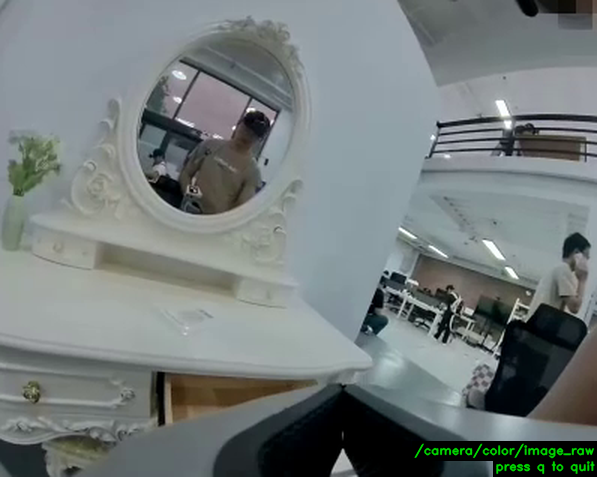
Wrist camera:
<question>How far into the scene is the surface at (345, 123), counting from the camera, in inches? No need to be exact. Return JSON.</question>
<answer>{"value_in": 34}</answer>
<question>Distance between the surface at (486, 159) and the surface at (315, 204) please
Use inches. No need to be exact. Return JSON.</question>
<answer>{"value_in": 114}</answer>
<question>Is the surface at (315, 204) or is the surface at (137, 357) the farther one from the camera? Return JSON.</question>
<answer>{"value": "surface at (315, 204)"}</answer>
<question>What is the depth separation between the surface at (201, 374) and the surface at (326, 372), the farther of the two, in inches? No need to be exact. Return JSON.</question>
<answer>{"value_in": 3}</answer>
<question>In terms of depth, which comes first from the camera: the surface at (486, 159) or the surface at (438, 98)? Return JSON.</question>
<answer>{"value": "surface at (438, 98)"}</answer>
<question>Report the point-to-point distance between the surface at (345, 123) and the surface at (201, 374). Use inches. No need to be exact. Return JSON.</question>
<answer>{"value_in": 36}</answer>
